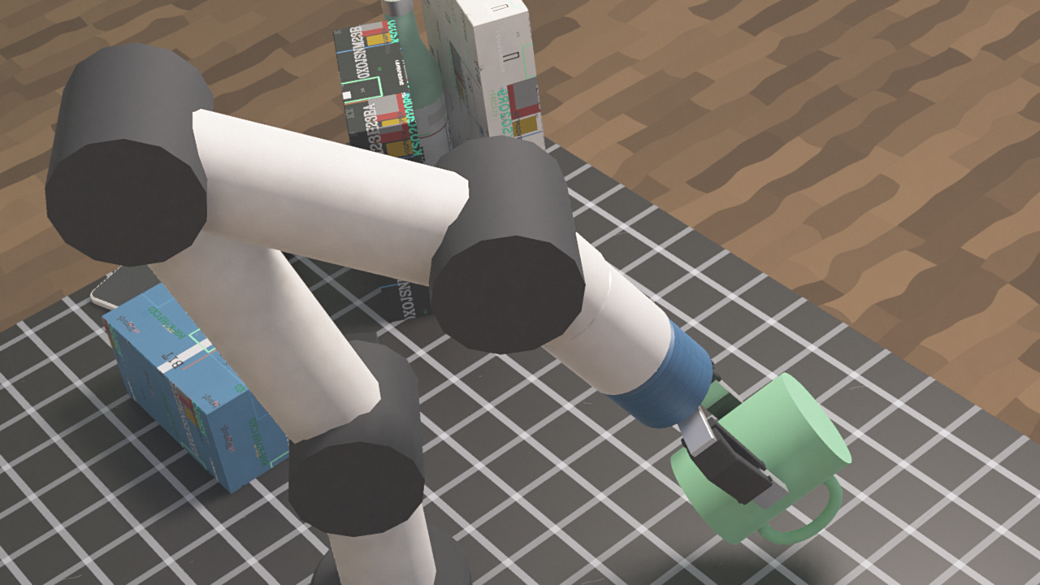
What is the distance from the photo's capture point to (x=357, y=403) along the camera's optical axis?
1242 mm

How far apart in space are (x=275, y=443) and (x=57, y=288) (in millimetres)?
1653

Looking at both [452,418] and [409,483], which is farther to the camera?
[452,418]

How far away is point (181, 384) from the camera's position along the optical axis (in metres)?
1.504

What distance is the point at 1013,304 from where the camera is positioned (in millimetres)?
2787

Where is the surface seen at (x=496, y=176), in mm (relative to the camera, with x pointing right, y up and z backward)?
(-15, 74, -1124)

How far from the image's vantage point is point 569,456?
5.012 ft

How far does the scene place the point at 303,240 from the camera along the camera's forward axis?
1108mm

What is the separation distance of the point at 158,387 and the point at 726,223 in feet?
5.328

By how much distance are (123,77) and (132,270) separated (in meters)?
0.703

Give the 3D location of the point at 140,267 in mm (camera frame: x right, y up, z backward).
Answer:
(-382, 25, -1778)

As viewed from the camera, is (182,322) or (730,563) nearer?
(730,563)

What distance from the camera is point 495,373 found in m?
1.616

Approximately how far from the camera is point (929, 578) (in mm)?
1386

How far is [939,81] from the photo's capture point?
3.258 metres

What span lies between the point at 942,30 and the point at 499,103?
78.08 inches

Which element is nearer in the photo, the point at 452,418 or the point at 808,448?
the point at 808,448
